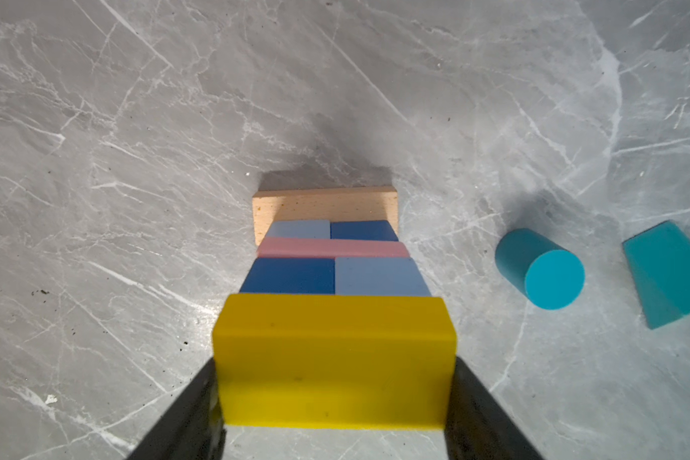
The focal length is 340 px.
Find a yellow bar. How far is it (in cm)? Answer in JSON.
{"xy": [321, 360], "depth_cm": 8.4}
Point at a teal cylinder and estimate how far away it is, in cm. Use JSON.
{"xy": [541, 268], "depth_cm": 16.4}
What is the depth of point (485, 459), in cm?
6.9
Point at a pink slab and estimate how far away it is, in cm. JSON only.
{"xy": [277, 247], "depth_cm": 13.4}
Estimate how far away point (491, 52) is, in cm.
17.6
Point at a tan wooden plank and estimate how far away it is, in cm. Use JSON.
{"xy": [370, 203], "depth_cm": 17.3}
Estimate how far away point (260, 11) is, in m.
0.171
